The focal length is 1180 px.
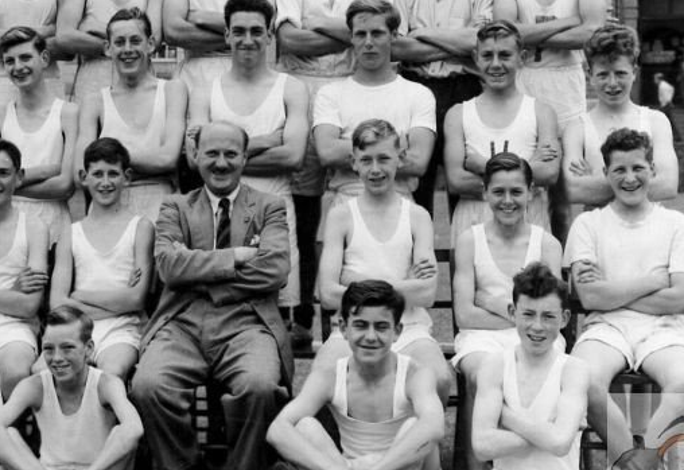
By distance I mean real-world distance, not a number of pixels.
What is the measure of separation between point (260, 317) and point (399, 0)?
212cm

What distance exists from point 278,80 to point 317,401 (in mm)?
1805

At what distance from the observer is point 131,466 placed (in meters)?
4.86

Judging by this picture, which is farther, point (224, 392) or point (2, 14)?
point (2, 14)

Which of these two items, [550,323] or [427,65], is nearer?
[550,323]

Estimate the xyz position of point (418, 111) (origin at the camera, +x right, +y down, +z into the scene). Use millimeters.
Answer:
(374, -610, 5809)

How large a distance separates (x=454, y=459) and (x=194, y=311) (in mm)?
1347

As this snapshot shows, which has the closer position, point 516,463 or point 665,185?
point 516,463

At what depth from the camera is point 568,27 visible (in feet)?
20.2

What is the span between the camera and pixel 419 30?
6.23 m

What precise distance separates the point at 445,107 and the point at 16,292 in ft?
8.33

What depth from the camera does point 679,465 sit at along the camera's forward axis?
19.0ft

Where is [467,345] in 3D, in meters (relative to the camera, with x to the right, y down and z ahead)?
(0.55, 0.48, 5.20)

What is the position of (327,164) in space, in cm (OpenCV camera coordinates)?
(-7, -34, 579)

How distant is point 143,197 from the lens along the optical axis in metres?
5.81

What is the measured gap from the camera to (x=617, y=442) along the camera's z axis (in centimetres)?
498

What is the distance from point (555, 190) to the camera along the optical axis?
607 cm

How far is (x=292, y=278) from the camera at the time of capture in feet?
19.5

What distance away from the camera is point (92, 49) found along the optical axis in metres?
6.26

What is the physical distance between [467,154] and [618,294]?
994 millimetres

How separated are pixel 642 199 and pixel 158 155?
2.29 m
